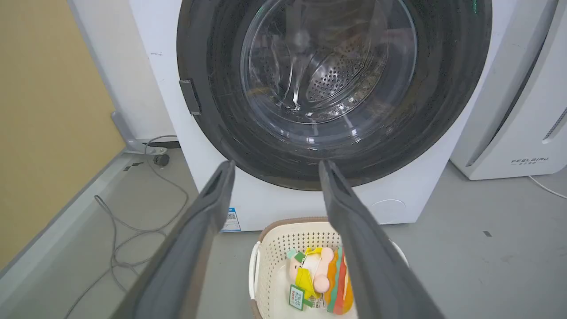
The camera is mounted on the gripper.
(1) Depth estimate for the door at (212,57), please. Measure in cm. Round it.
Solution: 35 centimetres
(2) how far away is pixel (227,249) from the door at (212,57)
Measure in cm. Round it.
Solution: 53 centimetres
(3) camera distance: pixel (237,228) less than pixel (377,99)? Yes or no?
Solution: No
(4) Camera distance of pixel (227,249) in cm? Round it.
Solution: 64 centimetres
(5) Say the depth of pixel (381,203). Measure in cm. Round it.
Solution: 57 centimetres
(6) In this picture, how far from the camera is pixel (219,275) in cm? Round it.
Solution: 58 centimetres
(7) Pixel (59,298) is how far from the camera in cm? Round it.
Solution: 55 centimetres
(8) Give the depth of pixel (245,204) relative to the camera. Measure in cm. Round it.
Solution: 57 centimetres
